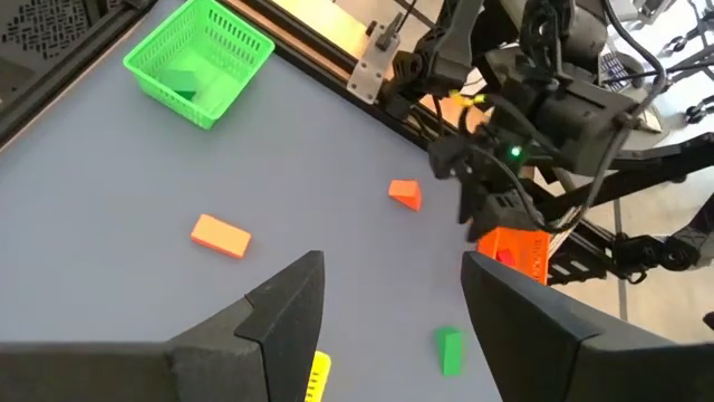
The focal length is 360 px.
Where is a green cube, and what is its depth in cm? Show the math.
Pixel: (450, 338)
Edges: (449, 327), (449, 375)
Size in pixels = 375 - 327 = 48 px
Physical size ≈ 6.5 cm
Distance from the camera = focal length · physical size / size in pixels = 360 · 6.5 / 48 = 48.8 cm
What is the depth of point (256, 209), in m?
0.464
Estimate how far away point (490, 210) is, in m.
0.377
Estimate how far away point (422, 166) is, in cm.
62.5
